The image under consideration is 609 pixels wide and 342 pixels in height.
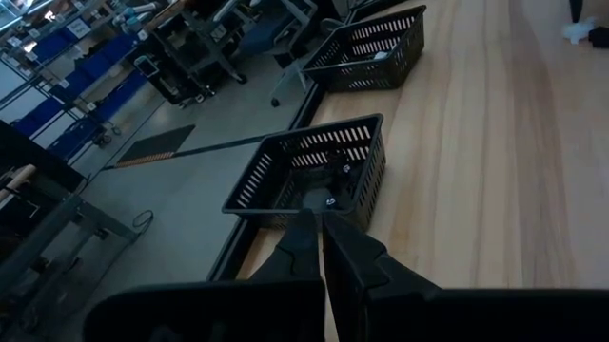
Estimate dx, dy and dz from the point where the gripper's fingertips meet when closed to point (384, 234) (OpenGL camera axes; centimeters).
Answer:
(5.7, -3.3, -15.3)

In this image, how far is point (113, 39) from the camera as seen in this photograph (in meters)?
4.18

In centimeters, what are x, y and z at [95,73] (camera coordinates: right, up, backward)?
(-290.4, 138.0, -419.6)

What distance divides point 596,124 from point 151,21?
12.834 feet

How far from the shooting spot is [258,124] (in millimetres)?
2538

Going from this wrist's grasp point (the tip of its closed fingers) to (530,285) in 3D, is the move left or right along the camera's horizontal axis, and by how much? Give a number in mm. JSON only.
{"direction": "right", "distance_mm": 126}

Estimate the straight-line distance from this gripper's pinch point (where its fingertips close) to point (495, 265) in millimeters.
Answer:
153

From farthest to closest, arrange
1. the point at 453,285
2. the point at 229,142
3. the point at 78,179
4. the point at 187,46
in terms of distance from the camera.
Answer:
1. the point at 78,179
2. the point at 187,46
3. the point at 229,142
4. the point at 453,285

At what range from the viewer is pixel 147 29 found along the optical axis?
130.18 inches

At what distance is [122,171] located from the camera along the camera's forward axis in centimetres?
363.6

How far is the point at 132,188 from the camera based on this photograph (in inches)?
121.24

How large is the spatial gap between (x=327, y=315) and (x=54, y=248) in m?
3.20

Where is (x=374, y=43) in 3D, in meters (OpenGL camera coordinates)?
(0.103, 0.198, -0.466)

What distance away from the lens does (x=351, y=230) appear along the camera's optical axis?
0.09 m

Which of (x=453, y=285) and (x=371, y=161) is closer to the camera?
(x=453, y=285)

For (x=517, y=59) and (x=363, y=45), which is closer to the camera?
(x=517, y=59)

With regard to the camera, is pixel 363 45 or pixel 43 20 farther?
pixel 43 20

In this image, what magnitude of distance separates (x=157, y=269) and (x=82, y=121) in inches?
148.18

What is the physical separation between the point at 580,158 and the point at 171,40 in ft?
13.34

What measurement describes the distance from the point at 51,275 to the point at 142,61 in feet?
7.92

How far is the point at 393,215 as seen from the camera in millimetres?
270

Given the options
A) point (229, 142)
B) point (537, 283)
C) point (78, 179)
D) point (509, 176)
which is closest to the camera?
point (537, 283)

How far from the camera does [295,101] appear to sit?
2.47 meters

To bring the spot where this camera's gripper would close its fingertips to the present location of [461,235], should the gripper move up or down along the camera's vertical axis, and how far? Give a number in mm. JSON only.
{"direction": "down", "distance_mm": 27}

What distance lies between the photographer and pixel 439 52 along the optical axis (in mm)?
396

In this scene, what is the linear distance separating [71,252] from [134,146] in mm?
2007

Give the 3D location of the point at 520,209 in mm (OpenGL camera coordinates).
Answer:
(152, -26, -217)
